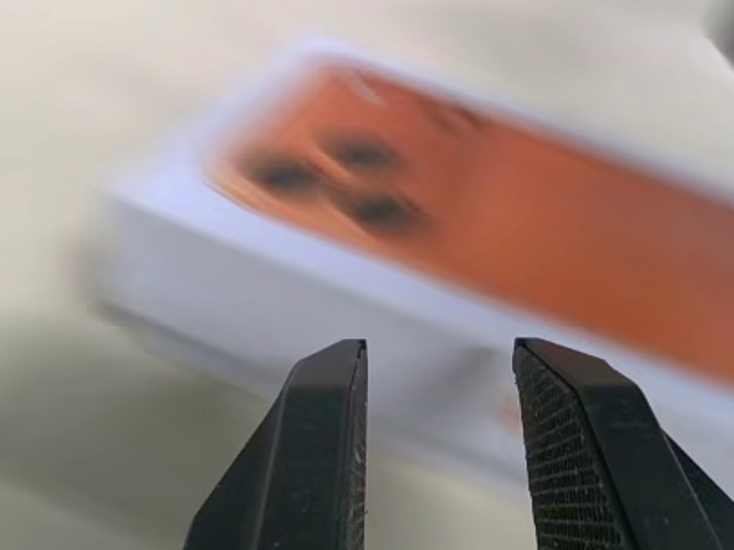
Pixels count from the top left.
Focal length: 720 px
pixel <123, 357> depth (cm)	12.9
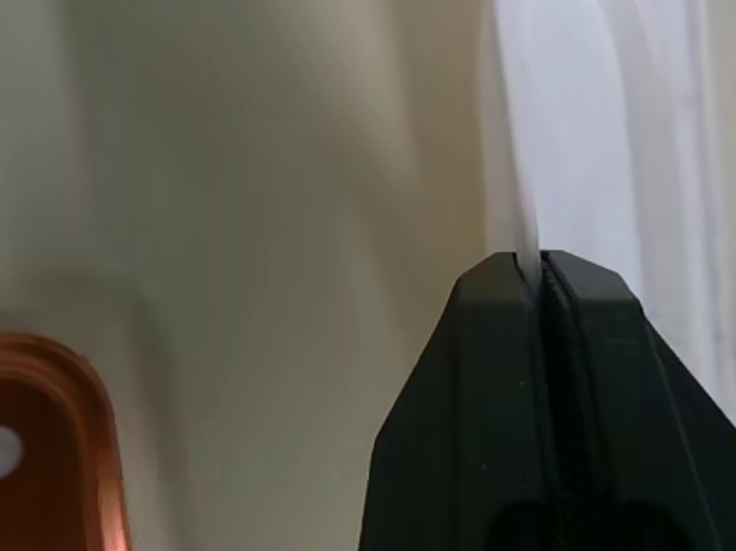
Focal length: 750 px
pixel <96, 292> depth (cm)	11.5
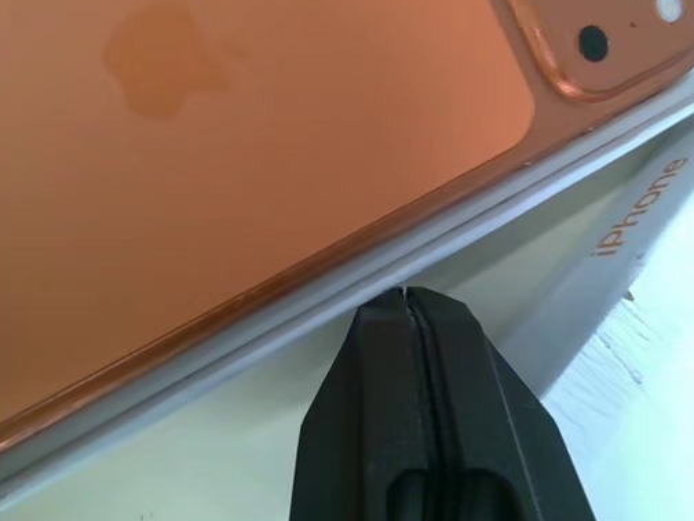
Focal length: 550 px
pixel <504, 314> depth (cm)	10.9
